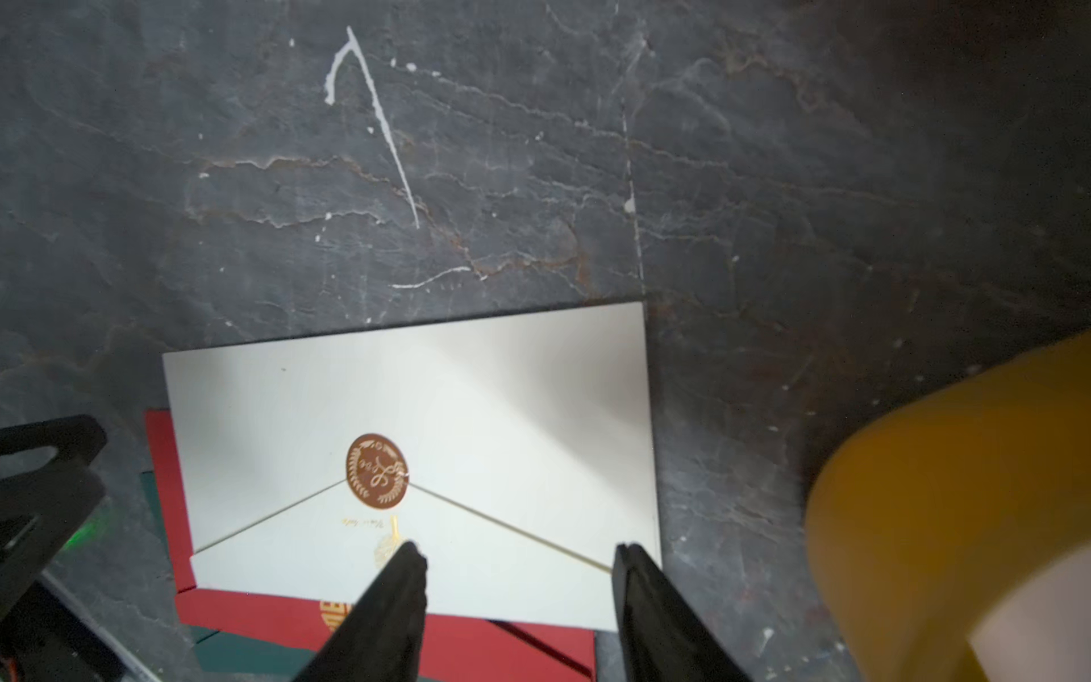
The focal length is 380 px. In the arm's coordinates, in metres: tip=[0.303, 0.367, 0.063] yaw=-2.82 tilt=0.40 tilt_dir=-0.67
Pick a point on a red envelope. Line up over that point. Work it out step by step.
Red envelope: pixel (475, 649)
Spot straight below the gripper: (557, 472)
Gap right in the image: about -0.034 m
Gap up in the image: about -0.079 m
Image right, in the arm's axes = (cos(yaw), sin(yaw)) = (cos(-2.82), sin(-2.82)) = (-0.949, -0.316)
Image up, in the arm's axes = (-sin(yaw), cos(yaw)) = (0.316, -0.949)
Move = gap right * image right + gap up * image up = -0.034 * (-0.949, -0.316) + (-0.079) * (0.316, -0.949) = (0.007, 0.086) m
Target = tip + move = (0.303, 0.367) + (0.007, 0.086) = (0.310, 0.453) m
Length of the move = sqrt(0.007^2 + 0.086^2) = 0.086 m
Lined up before the move (within 0.02 m)? 0.086 >= 0.02, so no
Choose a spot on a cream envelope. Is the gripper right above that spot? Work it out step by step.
Cream envelope: pixel (506, 406)
Spot straight below the gripper: (557, 472)
Gap right in the image: about -0.020 m
Gap up in the image: about 0.022 m
Image right, in the arm's axes = (cos(yaw), sin(yaw)) = (cos(-2.82), sin(-2.82)) = (-0.949, -0.316)
Image up, in the arm's axes = (-sin(yaw), cos(yaw)) = (0.316, -0.949)
Move = gap right * image right + gap up * image up = -0.020 * (-0.949, -0.316) + 0.022 * (0.316, -0.949) = (0.026, -0.015) m
Target = tip + move = (0.303, 0.367) + (0.026, -0.015) = (0.329, 0.352) m
Length of the move = sqrt(0.026^2 + (-0.015)^2) = 0.030 m
Lined up (within 0.02 m)? 0.030 >= 0.02, so no
